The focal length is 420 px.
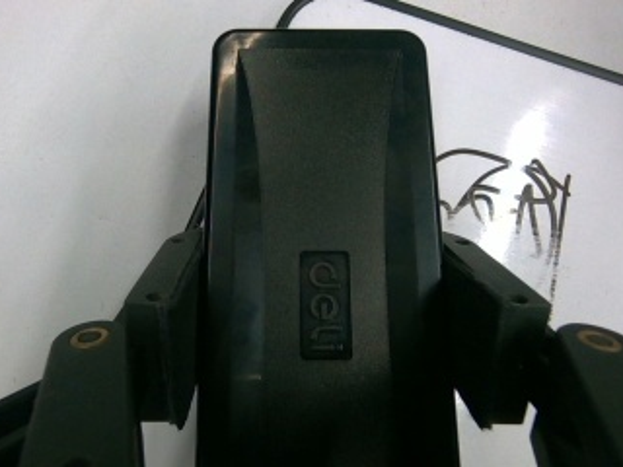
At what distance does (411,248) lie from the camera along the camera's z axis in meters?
0.080

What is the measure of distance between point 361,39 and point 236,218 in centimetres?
4.5

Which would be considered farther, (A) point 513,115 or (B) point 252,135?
(A) point 513,115

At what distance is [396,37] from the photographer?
0.290ft

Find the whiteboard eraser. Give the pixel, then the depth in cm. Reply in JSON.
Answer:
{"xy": [318, 234], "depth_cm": 7.9}

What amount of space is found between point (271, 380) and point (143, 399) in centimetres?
2.2

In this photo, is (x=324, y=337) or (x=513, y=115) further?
(x=513, y=115)

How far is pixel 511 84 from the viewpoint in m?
0.133

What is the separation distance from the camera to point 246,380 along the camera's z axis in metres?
0.073

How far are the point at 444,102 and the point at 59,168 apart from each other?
11.9 centimetres

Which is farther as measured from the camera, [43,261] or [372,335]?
[43,261]

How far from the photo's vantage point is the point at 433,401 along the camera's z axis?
76mm

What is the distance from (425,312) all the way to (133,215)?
0.286 ft

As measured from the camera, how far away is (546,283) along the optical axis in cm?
11.9

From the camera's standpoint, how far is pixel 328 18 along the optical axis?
137 mm

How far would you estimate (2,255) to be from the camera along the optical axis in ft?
0.381

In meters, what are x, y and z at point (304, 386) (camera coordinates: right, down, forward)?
(-0.001, 0.027, 0.074)

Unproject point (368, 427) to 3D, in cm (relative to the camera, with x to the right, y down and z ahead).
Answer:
(1.0, 3.3, 7.3)
